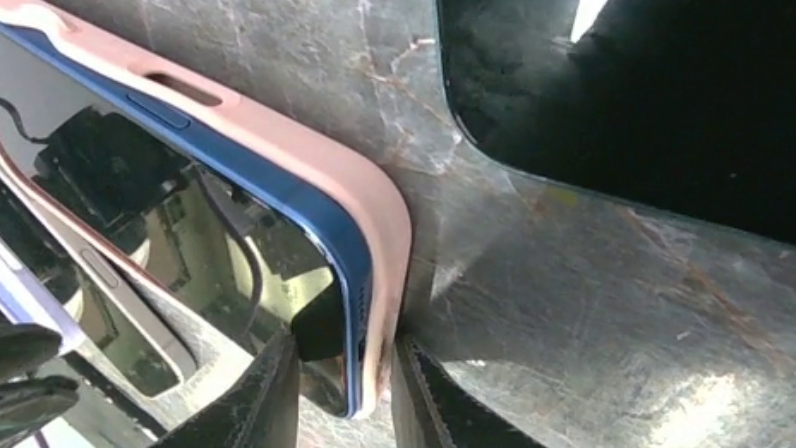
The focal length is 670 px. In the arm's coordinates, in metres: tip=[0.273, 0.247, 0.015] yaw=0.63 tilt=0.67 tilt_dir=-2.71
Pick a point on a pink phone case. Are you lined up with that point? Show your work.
Pink phone case: pixel (316, 158)
Going straight down, the gripper lands at: (348, 347)
Error right in the image ≈ -0.006 m
Error up in the image ≈ 0.048 m
Image right, in the arm's axes = (cos(yaw), sin(yaw)) = (cos(0.63), sin(0.63)) = (0.808, 0.589)
Image up, in the arm's axes = (-sin(yaw), cos(yaw)) = (-0.589, 0.808)
Move = error right * image right + error up * image up = -0.006 * (0.808, 0.589) + 0.048 * (-0.589, 0.808) = (-0.033, 0.035) m
New position = tip + move = (0.273, 0.247) + (-0.033, 0.035) = (0.240, 0.282) m
Distance to move = sqrt((-0.033)^2 + 0.035^2) = 0.048 m
Lined up (within 0.02 m)? 0.048 >= 0.02, so no
